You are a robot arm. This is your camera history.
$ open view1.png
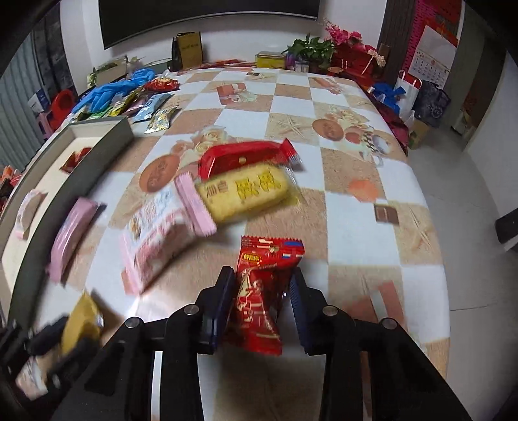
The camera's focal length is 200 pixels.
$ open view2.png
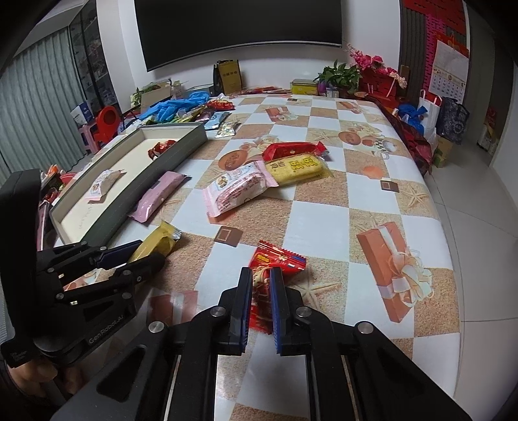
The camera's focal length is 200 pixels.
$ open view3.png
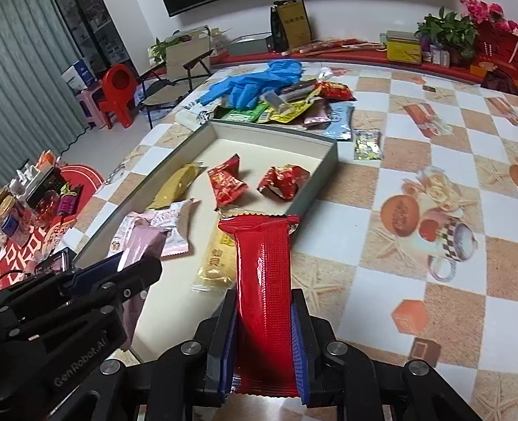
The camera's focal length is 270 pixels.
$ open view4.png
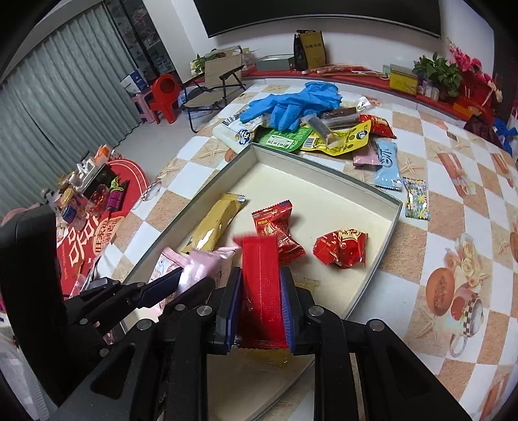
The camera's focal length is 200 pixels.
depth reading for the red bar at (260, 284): 10.8 cm
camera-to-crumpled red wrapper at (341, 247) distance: 16.4 cm
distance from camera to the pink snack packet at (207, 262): 16.1 cm
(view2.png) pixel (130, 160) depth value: 32.2 cm
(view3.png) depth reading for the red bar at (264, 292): 10.7 cm
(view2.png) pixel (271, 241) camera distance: 18.2 cm
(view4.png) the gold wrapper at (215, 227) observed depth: 21.5 cm
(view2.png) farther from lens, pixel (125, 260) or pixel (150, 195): Pixel (150, 195)
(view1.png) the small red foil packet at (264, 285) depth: 10.1 cm
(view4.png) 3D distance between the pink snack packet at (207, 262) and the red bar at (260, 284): 6.9 cm
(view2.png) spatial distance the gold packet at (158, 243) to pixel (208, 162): 15.4 cm
